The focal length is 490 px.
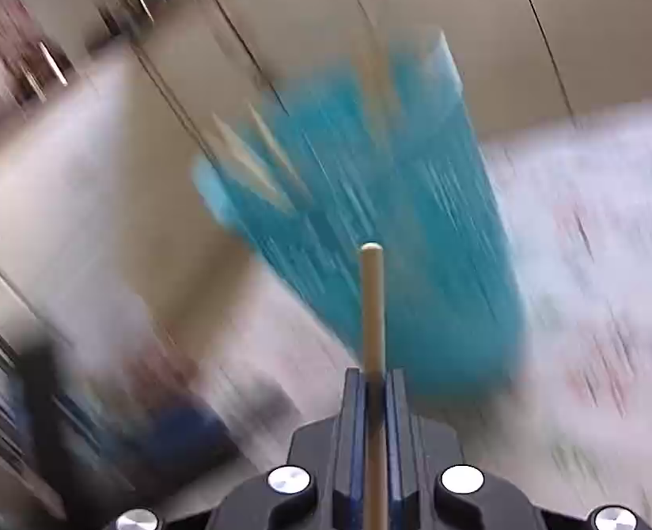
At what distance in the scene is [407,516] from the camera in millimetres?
75

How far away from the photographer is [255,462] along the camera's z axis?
0.923 feet

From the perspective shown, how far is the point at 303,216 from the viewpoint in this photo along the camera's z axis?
7.26 inches

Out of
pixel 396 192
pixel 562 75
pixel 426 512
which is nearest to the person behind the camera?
pixel 426 512

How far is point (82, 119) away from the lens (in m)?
1.223

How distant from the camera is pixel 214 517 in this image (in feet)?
0.235

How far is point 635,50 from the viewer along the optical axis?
87.0 centimetres

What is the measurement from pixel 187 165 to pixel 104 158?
312 millimetres

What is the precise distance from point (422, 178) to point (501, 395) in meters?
0.123

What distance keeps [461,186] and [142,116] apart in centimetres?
143.3

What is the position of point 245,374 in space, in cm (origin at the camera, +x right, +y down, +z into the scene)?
(-6.0, 8.1, 35.2)

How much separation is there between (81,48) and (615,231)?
6.503 feet

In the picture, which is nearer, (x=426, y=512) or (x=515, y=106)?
(x=426, y=512)

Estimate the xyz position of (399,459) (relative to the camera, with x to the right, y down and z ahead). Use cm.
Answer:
(1.4, 3.8, 8.9)

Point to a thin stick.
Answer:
(373, 307)

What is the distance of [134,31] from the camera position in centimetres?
139.2

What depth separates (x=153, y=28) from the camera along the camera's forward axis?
4.238 feet

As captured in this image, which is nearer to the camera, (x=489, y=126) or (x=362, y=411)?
(x=362, y=411)
